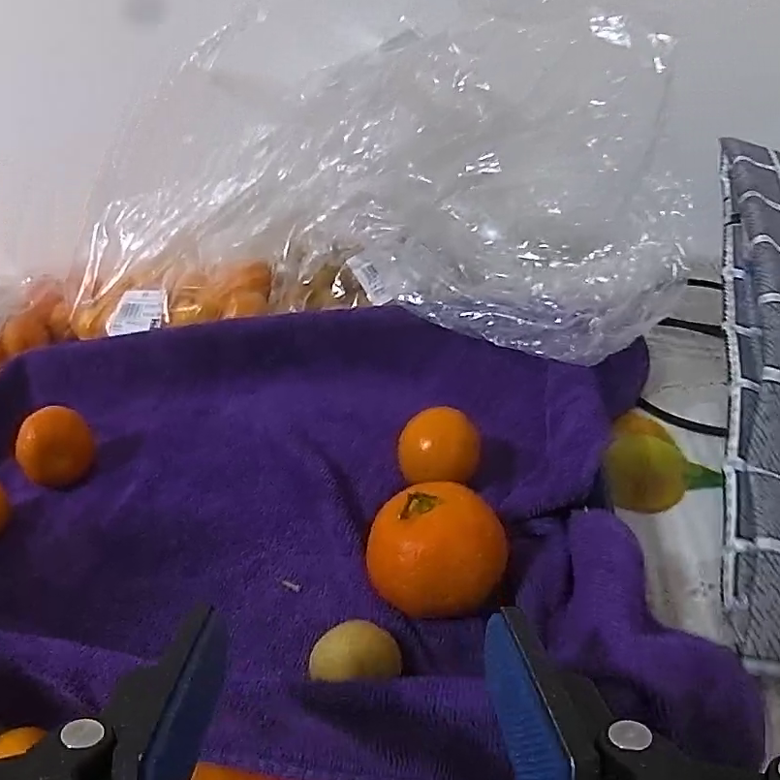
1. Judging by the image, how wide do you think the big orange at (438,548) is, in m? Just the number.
0.042
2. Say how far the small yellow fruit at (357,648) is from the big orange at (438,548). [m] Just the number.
0.036
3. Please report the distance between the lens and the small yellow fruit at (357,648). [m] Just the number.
0.157
